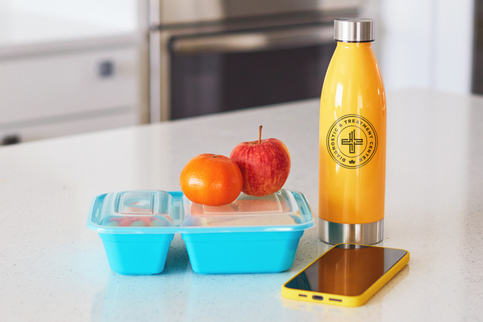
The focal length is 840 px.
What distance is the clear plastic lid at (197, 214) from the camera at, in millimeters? 918 mm
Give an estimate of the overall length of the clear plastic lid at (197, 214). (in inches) 9.6 in
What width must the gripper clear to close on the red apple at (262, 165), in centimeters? 7.9 cm
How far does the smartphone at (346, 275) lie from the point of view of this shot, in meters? 0.893 m
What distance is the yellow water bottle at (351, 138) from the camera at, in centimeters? 94.8 cm
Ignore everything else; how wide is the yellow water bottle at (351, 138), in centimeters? 7.2 cm
